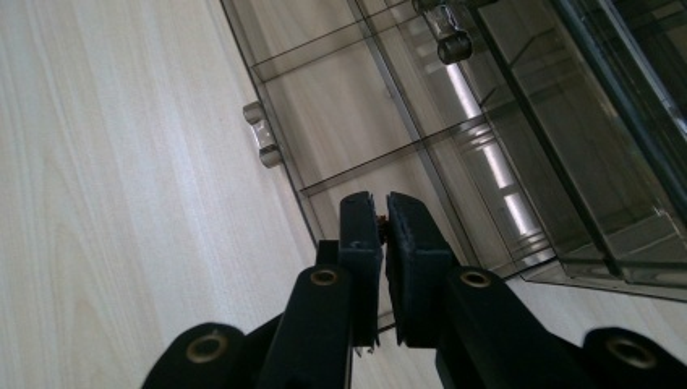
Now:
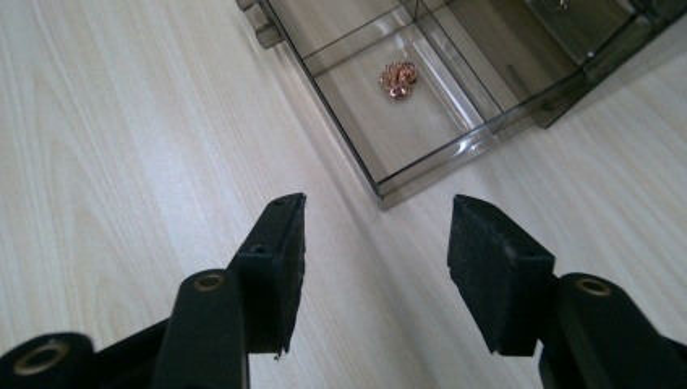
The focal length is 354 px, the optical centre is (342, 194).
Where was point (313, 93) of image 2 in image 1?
[310, 210]
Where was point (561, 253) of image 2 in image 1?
out of view
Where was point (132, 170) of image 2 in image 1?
[131, 266]
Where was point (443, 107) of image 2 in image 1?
hidden
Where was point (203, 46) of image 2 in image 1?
[209, 144]
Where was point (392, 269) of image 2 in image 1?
out of view
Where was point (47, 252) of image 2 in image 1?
[47, 337]
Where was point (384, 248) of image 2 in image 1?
[360, 375]
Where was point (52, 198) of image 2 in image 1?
[55, 283]
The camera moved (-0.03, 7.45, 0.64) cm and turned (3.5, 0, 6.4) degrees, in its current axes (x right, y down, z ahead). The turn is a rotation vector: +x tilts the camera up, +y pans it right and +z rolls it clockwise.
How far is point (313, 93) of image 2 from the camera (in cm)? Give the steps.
In image 1: (310, 210)
Lens distortion: small
With the camera's turn undone = (310, 210) rotated by (-3.5, 0, -6.4) degrees = (313, 235)
Parallax in y = 235 - 93 = 142 px
Pixels from centre = 235 - 194 = 41 px
Depth = (focal length * move down - pixels from centre * move ahead) / parallax = (354 * 7.45 - 41 * 0.64) / 142 = (2637.3 - 26.24) / 142 = 2611.06 / 142 = 18.4 cm
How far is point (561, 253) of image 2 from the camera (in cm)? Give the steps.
In image 1: out of view, so can't triangulate
Estimated depth ≈ 15.8 cm
